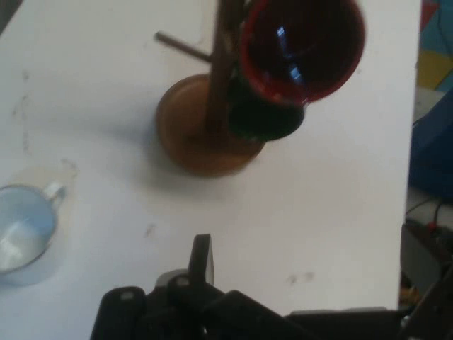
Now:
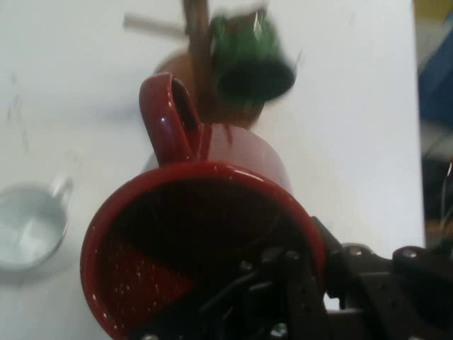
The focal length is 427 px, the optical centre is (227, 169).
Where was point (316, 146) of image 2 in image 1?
[308, 191]
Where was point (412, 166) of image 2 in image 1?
[396, 225]
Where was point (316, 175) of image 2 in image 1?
[305, 219]
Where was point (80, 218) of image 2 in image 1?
[67, 227]
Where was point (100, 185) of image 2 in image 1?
[92, 197]
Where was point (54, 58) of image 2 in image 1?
[68, 67]
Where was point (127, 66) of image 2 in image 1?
[138, 87]
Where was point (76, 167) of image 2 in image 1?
[71, 176]
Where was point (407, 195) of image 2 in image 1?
[389, 252]
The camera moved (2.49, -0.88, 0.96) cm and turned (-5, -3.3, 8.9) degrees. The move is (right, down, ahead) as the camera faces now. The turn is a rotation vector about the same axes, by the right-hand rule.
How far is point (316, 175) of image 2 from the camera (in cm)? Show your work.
Match in image 1: (305, 219)
Lens distortion: small
Without the rotation = (305, 219) rotated by (5, 3.3, -8.9) degrees = (334, 167)
Disparity in x = 334 - 316 = 18 px
Pixels from centre = 334 - 227 = 107 px
Depth = (focal length * move right - pixels from centre * move ahead) / disparity = (427 * 2.49 - 107 * 0.96) / 18 = (1063.23 - 102.72) / 18 = 960.51 / 18 = 53.4 cm
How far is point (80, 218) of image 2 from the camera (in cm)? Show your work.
Match in image 1: (67, 227)
Lens distortion: small
Without the rotation = (67, 227) rotated by (5, 3.3, -8.9) degrees = (104, 210)
Disparity in x = 104 - 80 = 24 px
Pixels from centre = 104 - 227 = -123 px
Depth = (focal length * move right - pixels from centre * move ahead) / disparity = (427 * 2.49 - (-123) * 0.96) / 24 = (1063.23 - (-118.08)) / 24 = 1181.31 / 24 = 49.2 cm
